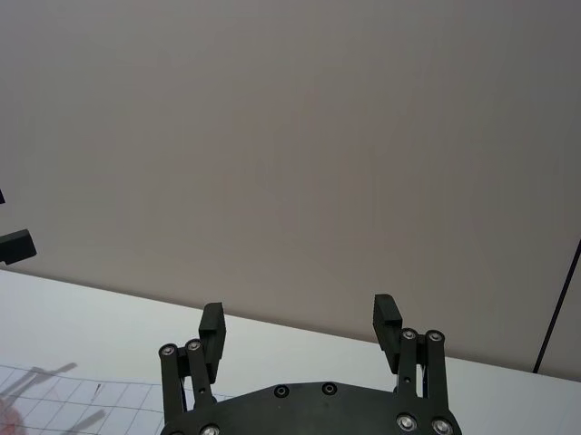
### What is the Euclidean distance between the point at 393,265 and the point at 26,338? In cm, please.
44.4 centimeters

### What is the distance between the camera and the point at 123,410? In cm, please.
34.8 centimeters

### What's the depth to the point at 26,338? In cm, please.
42.9 centimeters

